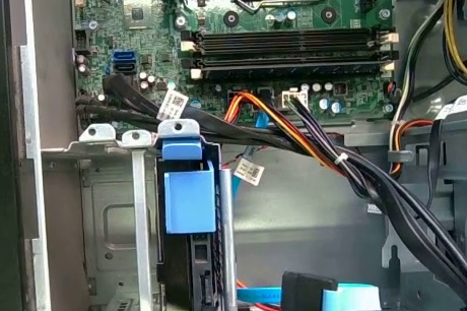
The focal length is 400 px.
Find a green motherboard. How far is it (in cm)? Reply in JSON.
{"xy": [122, 14], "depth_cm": 30.5}
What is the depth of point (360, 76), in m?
0.308
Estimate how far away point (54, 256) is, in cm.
23.8
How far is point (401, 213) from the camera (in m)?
0.220
